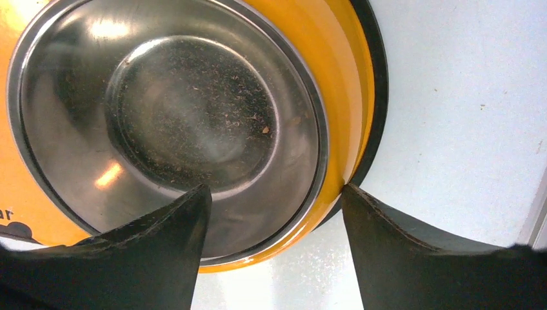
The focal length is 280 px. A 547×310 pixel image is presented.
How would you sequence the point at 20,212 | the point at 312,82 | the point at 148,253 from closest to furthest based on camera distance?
1. the point at 148,253
2. the point at 312,82
3. the point at 20,212

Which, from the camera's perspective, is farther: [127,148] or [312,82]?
[127,148]

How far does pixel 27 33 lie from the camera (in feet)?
0.370

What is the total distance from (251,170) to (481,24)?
5.81 inches

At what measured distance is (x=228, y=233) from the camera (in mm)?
156

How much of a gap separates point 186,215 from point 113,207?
2.95 inches

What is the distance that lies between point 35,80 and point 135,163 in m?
0.066

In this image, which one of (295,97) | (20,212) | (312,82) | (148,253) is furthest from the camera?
(20,212)

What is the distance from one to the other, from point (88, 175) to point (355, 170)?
0.518ft

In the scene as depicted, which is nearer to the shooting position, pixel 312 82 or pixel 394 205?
pixel 312 82

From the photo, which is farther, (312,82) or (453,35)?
(453,35)

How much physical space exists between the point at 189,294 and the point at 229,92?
101 millimetres

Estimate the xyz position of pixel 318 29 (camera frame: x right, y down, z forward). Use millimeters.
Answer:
(16, -49, 107)

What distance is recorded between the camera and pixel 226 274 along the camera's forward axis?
8.85 inches

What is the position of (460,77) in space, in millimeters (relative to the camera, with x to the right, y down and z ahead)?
(104, -44, 155)

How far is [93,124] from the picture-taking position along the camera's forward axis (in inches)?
6.13

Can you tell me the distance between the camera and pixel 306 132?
13.6 centimetres

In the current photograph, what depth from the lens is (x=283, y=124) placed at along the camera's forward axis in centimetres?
15.4

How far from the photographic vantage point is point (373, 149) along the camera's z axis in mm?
175

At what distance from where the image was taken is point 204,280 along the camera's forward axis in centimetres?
22.8

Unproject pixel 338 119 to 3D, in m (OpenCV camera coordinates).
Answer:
(0.027, -0.016, 0.121)

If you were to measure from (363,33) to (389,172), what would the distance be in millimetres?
89

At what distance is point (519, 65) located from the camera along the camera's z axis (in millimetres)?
152
